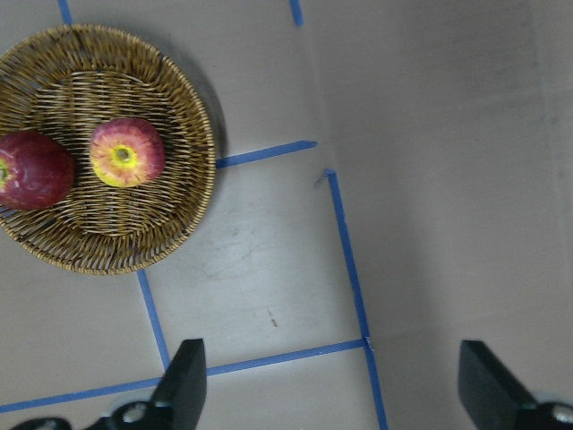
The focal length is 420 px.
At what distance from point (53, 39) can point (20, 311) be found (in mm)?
309

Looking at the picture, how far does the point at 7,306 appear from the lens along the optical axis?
48.9 cm

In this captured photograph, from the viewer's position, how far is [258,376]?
50.1 cm

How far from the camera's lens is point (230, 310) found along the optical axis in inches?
19.14

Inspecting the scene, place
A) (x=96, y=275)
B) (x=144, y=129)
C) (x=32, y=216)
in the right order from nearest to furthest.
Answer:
(x=144, y=129) → (x=32, y=216) → (x=96, y=275)

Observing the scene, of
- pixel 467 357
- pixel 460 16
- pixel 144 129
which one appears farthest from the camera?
pixel 460 16

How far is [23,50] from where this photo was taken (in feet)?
1.350

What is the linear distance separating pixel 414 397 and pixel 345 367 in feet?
0.301

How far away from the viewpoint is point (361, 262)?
472 millimetres

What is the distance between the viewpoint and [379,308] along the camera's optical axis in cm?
48.1

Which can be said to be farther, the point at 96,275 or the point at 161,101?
the point at 96,275

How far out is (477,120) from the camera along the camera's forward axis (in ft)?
1.444

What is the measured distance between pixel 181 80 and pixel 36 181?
0.167m

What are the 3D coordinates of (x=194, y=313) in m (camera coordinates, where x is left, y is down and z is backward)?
(0.116, 0.115, -0.488)

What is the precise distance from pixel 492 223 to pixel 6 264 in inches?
21.72

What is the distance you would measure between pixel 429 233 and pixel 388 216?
0.050 metres

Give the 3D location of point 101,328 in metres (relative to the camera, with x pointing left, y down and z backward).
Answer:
(0.227, 0.134, -0.493)

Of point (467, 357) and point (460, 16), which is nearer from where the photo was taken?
point (467, 357)

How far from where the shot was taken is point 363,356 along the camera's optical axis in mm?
492

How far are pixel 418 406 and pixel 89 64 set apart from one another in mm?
534

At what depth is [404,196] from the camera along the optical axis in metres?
0.457

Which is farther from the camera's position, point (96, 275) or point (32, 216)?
point (96, 275)

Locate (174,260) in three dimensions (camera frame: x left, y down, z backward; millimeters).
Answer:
(137, 52, -476)
